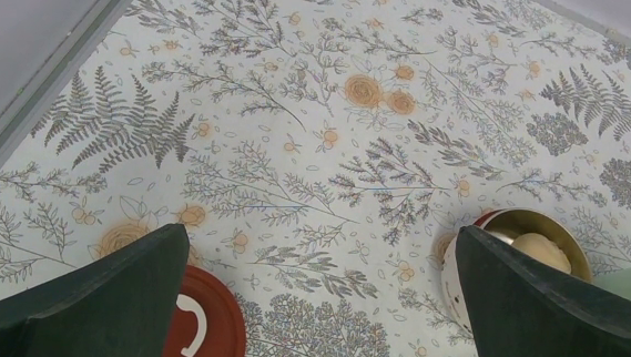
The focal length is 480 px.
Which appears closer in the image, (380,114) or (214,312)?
(214,312)

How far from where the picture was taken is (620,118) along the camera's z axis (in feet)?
1.777

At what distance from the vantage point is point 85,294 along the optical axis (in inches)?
3.55

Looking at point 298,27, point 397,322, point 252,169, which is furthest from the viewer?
point 298,27

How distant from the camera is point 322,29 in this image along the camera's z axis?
503mm

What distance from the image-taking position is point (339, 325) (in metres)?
0.385

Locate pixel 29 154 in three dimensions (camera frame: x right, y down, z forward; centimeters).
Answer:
(-23.2, -1.9, 39.1)

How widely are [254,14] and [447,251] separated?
0.999 feet

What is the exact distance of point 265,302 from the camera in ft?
1.251

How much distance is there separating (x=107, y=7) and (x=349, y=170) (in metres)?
0.302

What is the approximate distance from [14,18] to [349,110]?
0.304m

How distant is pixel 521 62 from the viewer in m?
0.545

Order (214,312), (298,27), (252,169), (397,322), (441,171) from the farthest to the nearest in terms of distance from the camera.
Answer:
(298,27), (441,171), (252,169), (397,322), (214,312)

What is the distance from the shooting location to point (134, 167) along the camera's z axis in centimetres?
40.4

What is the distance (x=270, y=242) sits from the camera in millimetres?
401

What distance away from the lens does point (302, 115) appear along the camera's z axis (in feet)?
1.495

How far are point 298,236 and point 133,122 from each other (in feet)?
0.576

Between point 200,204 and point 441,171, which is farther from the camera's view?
point 441,171

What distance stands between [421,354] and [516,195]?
18.8 centimetres

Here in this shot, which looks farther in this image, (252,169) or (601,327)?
(252,169)

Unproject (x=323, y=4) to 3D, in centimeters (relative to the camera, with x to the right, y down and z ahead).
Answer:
(0.9, -19.0, 51.8)

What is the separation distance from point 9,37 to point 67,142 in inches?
4.16

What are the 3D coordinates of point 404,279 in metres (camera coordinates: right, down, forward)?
(0.077, 0.088, 0.411)
